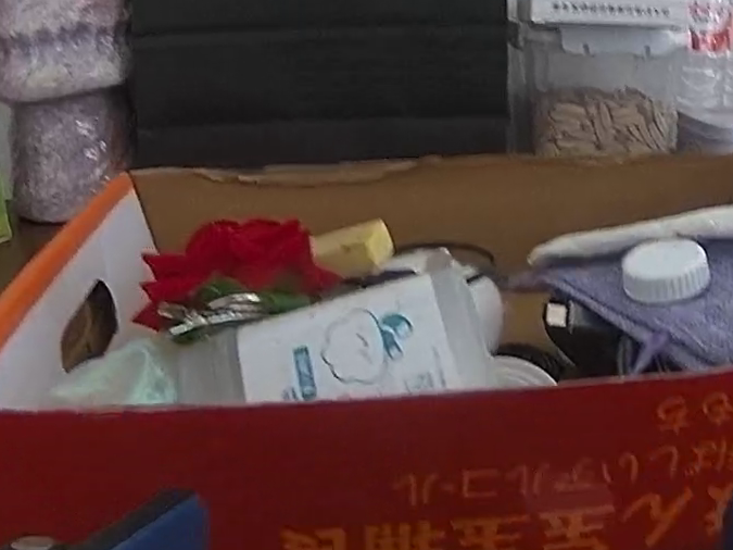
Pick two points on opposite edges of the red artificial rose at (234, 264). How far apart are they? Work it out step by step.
Actual span ≈ 5.0 cm
Edge pixels: (143, 284), (310, 248)
Span in pixels = sqrt((310 - 143)^2 + (284 - 248)^2) = 171 px
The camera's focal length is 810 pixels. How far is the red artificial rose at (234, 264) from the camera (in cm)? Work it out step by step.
Depth = focal length * actual span / span in pixels = 810 * 5.0 / 171 = 23.7 cm
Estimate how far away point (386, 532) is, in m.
0.19
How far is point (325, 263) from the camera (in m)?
0.26
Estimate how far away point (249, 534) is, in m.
0.19
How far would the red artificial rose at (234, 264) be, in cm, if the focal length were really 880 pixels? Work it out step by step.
Depth = focal length * actual span / span in pixels = 880 * 5.0 / 171 = 25.7 cm
